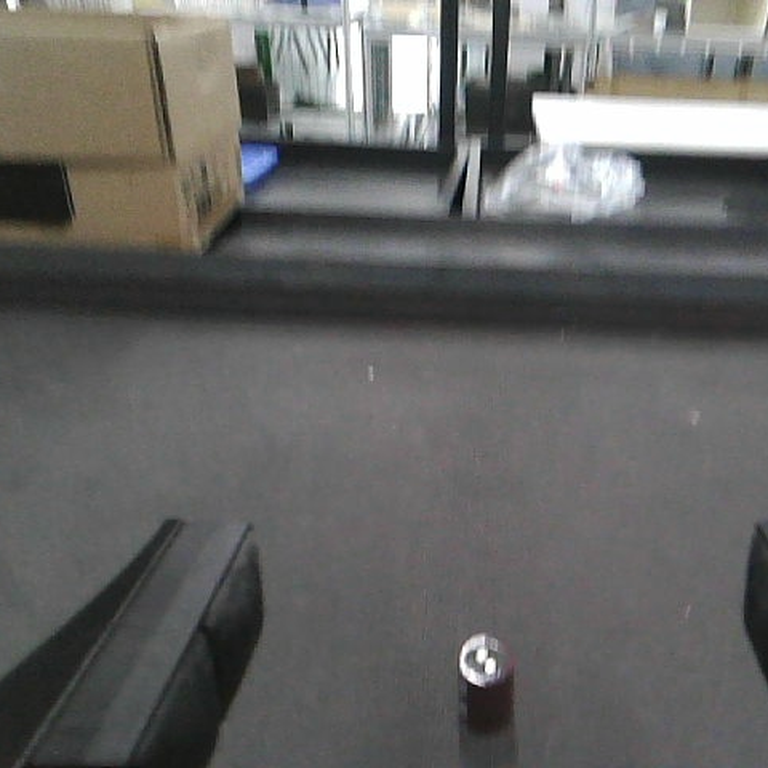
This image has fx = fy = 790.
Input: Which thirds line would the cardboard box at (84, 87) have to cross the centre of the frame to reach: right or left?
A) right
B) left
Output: A)
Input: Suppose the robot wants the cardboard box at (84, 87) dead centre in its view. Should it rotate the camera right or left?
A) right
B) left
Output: B)
